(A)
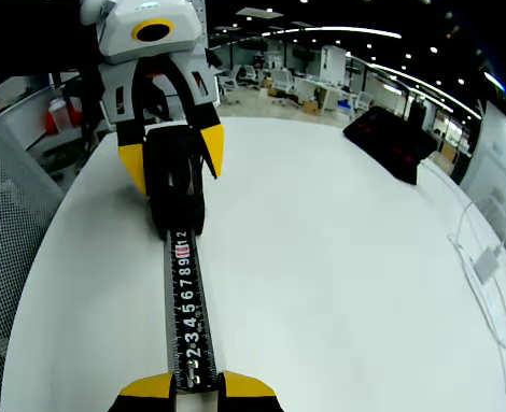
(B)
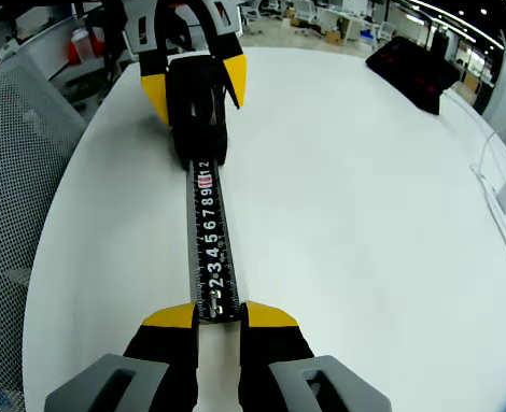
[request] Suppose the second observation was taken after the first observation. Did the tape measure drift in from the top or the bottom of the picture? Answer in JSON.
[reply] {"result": "the bottom"}
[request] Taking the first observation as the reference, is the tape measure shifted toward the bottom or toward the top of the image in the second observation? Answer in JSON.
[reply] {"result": "toward the top"}
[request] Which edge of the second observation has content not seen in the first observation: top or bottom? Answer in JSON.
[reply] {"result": "bottom"}
